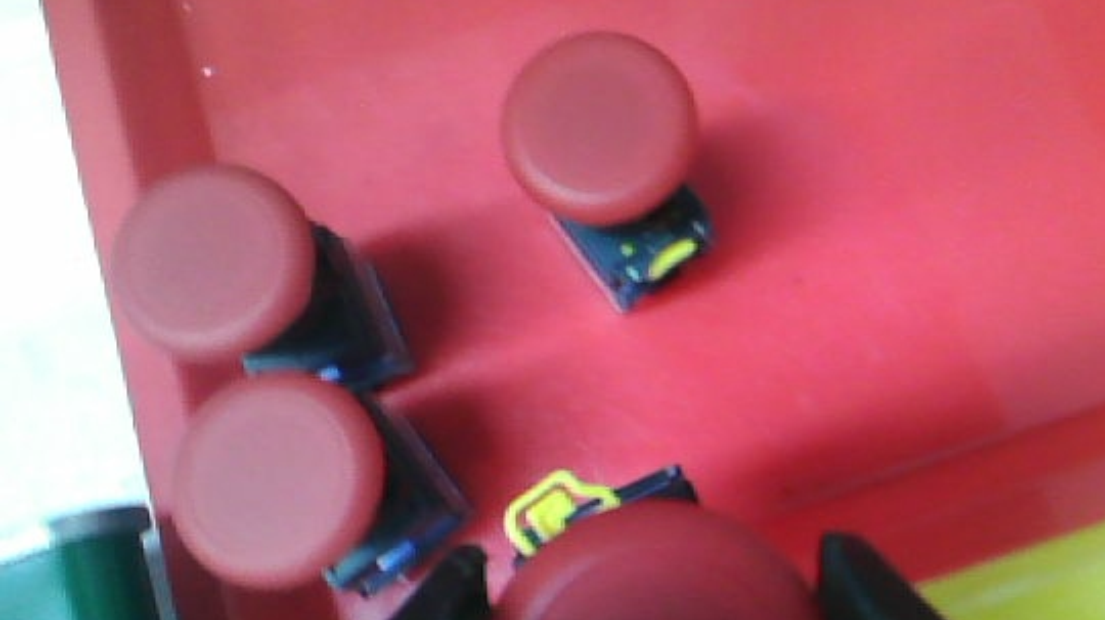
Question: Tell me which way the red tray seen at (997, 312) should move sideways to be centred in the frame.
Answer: left

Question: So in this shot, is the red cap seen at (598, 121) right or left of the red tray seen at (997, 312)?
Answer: left

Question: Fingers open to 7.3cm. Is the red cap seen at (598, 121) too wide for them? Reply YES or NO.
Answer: NO

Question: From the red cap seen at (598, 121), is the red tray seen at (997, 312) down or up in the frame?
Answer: down

